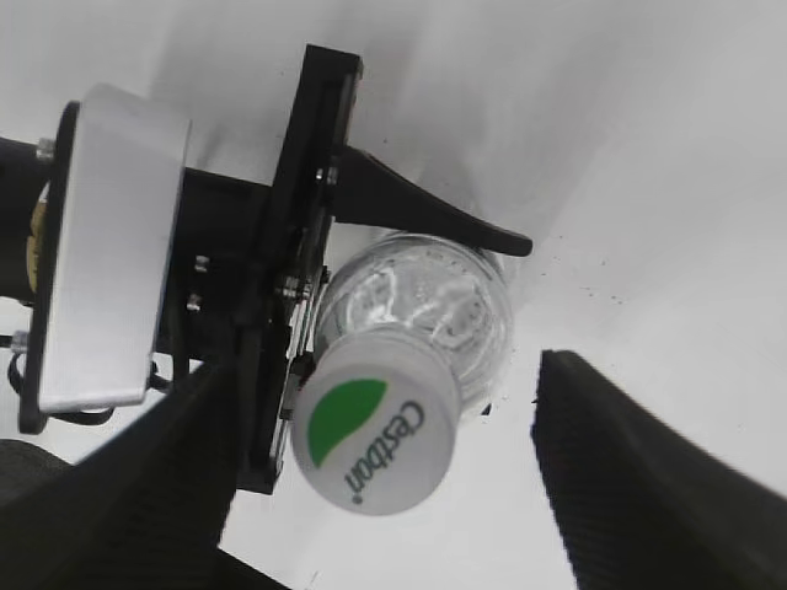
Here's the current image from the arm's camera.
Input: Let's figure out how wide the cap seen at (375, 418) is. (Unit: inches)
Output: 1.2
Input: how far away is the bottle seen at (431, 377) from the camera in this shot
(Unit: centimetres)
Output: 11.1
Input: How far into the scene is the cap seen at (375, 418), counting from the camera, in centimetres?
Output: 10.9
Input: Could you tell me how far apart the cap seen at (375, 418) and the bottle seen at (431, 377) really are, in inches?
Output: 0.5
